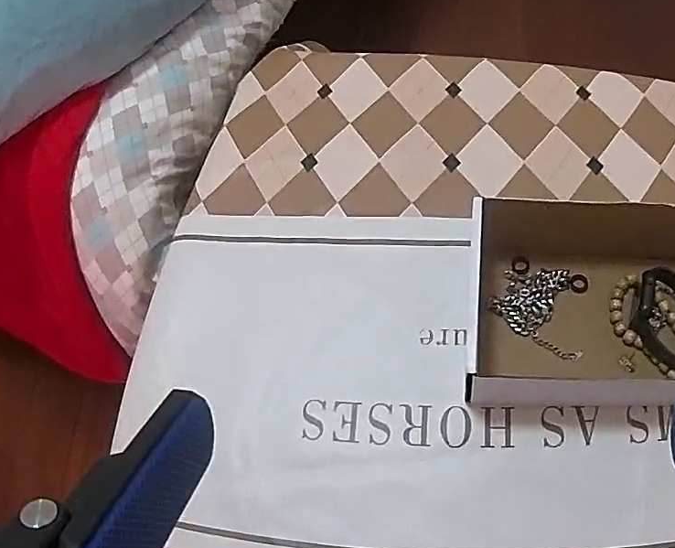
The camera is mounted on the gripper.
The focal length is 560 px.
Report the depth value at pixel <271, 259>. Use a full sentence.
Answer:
Along the camera's viewing axis, pixel <271, 259> is 17.3 inches out.
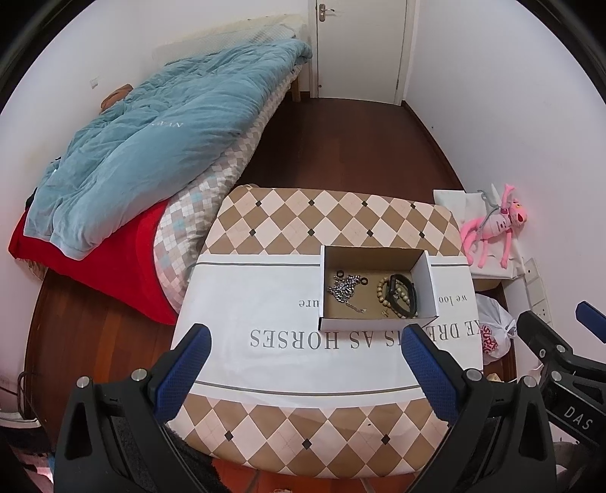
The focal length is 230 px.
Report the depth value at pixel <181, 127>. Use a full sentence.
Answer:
Along the camera's viewing axis, pixel <181, 127> is 18.0 inches out.
